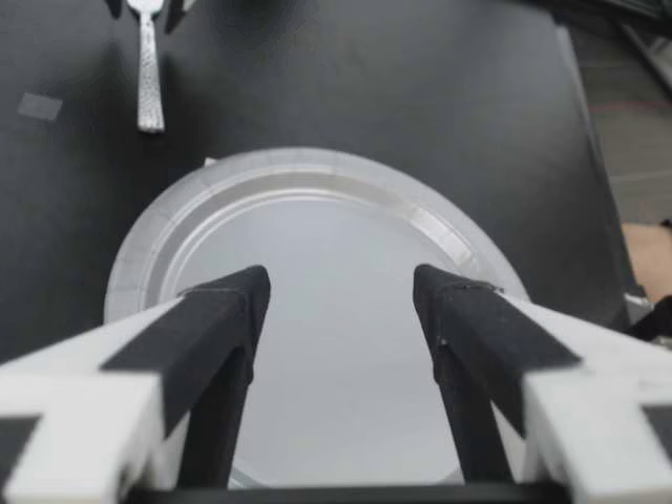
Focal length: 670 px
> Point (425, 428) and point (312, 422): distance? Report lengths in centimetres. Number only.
6.4
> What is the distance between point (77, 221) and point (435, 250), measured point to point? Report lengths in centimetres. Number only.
21.9
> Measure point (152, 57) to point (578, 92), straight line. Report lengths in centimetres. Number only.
37.0
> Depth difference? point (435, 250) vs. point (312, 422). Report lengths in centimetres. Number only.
9.0
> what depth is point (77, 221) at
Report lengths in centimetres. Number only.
37.5
